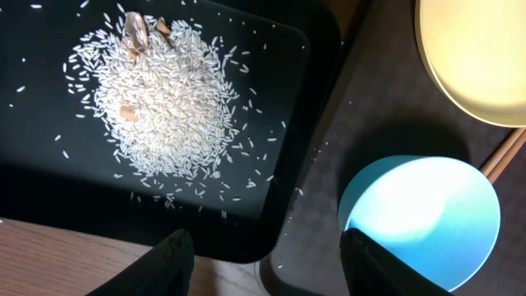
What's the depth of the black tray @ (62, 192) in this frame (centimeters)?

Roughly 21.1 cm.

Find the left/right offset of the light blue bowl @ (419, 201) relative to the tips of the gripper. Report lengths in centimeters.

Right 14.0 cm.

Side of the black tray @ (62, 192) with respect to the end effector: left or right?

Left.

